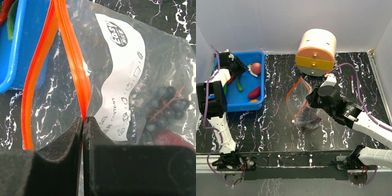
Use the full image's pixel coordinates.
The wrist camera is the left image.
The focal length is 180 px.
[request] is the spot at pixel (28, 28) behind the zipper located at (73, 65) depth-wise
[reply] Yes
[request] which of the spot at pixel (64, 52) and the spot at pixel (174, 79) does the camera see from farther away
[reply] The spot at pixel (64, 52)
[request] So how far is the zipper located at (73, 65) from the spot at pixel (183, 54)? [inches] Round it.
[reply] 10 inches
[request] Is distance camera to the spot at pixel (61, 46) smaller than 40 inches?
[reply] Yes
